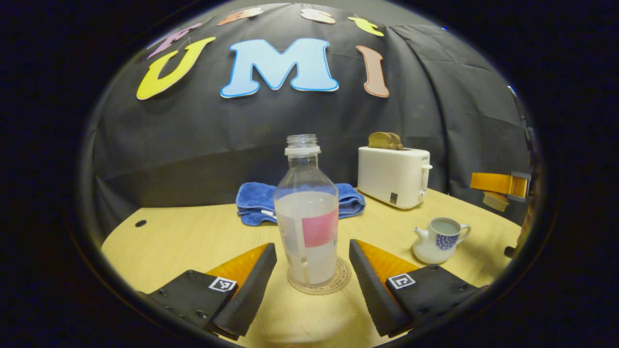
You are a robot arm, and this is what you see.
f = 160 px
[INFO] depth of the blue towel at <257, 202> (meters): 0.36
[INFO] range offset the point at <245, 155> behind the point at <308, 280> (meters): 0.28
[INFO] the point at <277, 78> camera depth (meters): 0.39
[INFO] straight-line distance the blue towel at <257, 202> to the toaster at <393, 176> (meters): 0.35
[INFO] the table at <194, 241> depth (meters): 0.24
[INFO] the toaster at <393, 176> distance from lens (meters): 0.35
